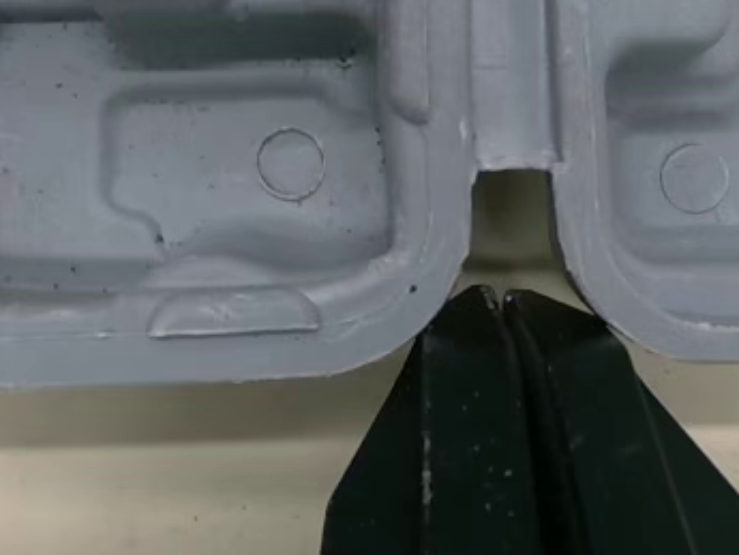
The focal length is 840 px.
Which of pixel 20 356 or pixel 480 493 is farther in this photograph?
pixel 20 356

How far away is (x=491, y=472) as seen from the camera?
6.4 centimetres

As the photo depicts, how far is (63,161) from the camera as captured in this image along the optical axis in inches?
3.82

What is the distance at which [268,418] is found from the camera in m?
0.105

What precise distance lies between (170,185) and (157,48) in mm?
16

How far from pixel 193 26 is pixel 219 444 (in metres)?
0.049

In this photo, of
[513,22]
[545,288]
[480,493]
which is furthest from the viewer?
[545,288]

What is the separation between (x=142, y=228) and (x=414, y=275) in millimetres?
34

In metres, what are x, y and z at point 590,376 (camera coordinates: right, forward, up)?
(0.020, 0.075, -0.009)

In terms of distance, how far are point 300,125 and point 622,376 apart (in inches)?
1.76

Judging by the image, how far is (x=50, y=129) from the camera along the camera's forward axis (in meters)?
0.097

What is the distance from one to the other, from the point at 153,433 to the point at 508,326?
47mm

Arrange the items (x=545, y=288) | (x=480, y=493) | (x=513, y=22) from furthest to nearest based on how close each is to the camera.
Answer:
(x=545, y=288), (x=513, y=22), (x=480, y=493)

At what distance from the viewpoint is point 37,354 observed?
8.4cm

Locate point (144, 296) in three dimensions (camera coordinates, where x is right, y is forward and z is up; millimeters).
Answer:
(-22, 86, -2)

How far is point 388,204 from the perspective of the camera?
8.9cm

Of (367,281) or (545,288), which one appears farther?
(545,288)

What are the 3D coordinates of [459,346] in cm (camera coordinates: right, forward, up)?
(0.9, 8.0, -0.7)

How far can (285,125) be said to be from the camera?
0.095 meters

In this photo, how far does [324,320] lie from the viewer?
0.269 ft

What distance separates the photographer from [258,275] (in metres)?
0.087

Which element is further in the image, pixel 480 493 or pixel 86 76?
pixel 86 76

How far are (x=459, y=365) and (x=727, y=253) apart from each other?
0.036 meters
